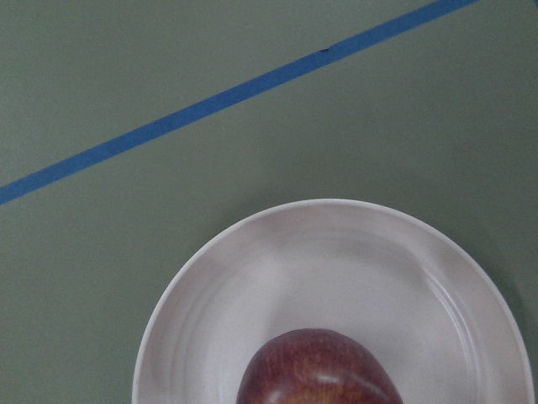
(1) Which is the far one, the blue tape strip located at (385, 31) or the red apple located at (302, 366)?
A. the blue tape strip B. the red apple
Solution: A.
